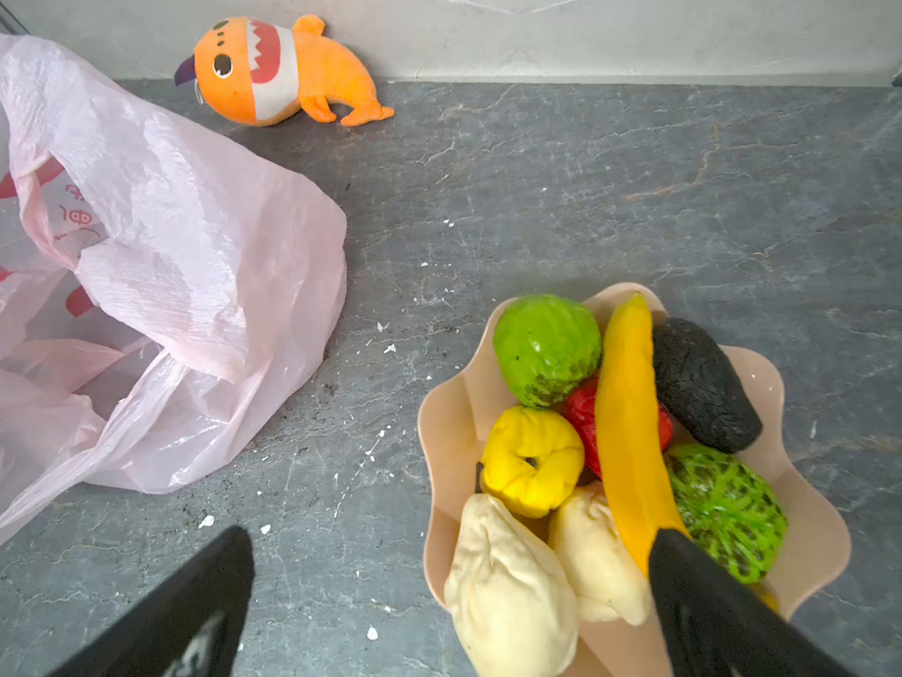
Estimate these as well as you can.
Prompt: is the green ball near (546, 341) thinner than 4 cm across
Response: No

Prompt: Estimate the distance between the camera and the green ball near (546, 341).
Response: ~25.9 cm

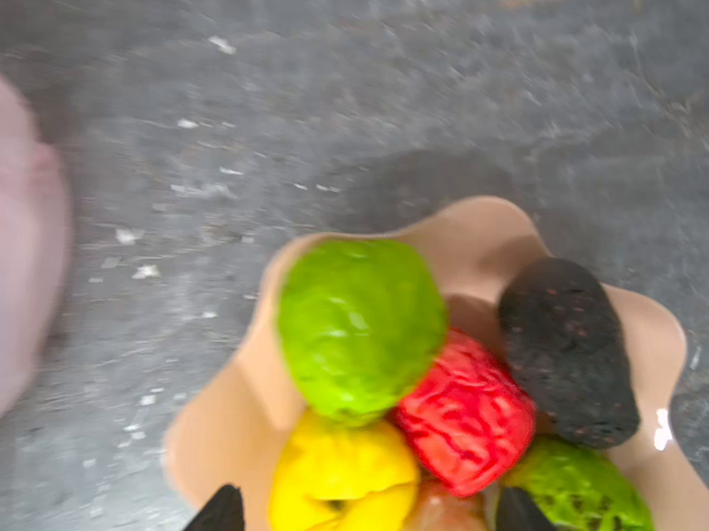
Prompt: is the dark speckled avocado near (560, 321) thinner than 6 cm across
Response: Yes

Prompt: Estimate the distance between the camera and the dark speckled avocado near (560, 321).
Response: ~17.0 cm

